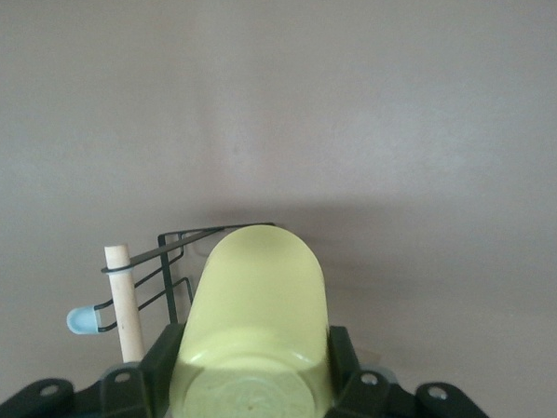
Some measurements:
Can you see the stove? no
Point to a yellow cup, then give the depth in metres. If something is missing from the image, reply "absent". column 251, row 331, 0.124 m
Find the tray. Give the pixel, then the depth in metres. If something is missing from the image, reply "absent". absent
